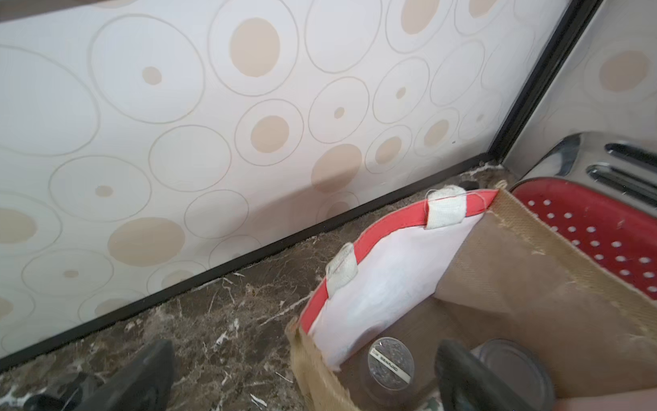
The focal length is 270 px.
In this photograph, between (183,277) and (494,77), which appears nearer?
(183,277)

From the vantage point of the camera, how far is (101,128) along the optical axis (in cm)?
26.8

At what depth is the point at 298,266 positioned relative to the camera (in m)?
0.484

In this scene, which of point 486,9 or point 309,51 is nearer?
point 309,51

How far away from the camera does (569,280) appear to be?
0.251 m

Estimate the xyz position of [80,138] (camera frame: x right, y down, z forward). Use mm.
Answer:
(-266, -67, 264)

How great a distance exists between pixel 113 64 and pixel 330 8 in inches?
9.13

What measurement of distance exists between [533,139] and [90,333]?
938mm

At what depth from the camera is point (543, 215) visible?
371 mm

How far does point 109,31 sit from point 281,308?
392mm

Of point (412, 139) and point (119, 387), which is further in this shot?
point (412, 139)

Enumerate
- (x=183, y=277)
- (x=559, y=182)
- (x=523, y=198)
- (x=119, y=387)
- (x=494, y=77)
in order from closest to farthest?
(x=119, y=387)
(x=559, y=182)
(x=523, y=198)
(x=183, y=277)
(x=494, y=77)

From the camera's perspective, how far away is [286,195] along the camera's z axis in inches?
18.78

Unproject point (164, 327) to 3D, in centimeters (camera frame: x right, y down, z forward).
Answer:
(-26.5, 18.5, 41.4)

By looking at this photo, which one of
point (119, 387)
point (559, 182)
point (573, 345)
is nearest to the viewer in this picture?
point (119, 387)

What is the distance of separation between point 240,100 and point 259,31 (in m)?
0.077

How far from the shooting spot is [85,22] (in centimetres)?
20.9

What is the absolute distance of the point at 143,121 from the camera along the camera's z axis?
0.933 feet

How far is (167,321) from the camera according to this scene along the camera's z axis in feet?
1.380

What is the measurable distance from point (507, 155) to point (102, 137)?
79.9 cm

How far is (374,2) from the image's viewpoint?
0.322 m

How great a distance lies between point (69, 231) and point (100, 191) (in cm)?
7.5

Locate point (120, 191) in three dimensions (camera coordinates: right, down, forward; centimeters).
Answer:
(-27.0, -1.7, 32.5)
